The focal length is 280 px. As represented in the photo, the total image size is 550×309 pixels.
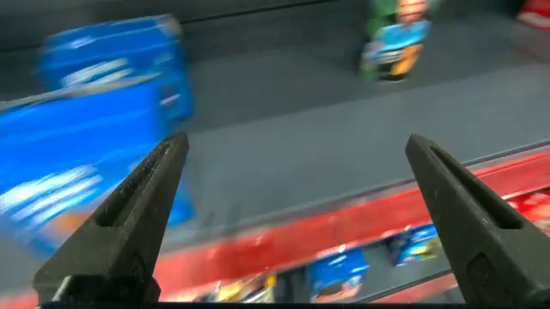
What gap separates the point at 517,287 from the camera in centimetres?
6.6

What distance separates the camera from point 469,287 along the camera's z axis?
0.083m

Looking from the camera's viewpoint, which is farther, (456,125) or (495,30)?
(495,30)

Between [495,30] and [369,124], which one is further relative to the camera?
[495,30]

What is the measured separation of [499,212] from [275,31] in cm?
44.7

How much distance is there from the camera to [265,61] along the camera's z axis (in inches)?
16.27

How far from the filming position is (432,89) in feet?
1.186

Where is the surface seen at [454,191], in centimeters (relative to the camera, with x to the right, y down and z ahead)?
(5.8, 1.1, 9.0)

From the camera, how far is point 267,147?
1.003 ft

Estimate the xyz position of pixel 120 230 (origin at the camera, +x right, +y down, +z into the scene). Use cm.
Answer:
(-4.1, 1.9, 7.4)

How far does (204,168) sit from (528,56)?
49.1 centimetres

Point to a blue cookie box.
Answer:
(94, 172)

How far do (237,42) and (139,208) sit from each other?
41.3 cm

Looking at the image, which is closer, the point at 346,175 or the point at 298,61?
the point at 346,175

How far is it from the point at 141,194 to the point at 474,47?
0.521m

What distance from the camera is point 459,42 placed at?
43.9cm

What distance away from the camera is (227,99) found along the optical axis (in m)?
0.358

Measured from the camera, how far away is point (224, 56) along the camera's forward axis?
42.0 cm
